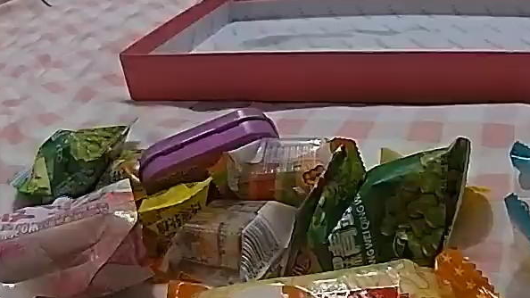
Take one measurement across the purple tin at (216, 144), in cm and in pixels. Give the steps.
Actual size: about 5.7 cm
Edge pixels: (140, 176), (272, 121)
Size in the image = sqrt((272 - 140)^2 + (176 - 121)^2) = 143 px
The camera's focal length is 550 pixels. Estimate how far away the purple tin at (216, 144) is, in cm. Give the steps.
Distance = focal length * actual size / size in the image = 550 * 5.7 / 143 = 21.9 cm
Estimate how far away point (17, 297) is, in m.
0.153
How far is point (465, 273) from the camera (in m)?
0.158
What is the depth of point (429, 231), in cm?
17.7
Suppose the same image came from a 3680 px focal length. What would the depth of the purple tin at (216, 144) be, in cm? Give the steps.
Distance = focal length * actual size / size in the image = 3680 * 5.7 / 143 = 146.7 cm
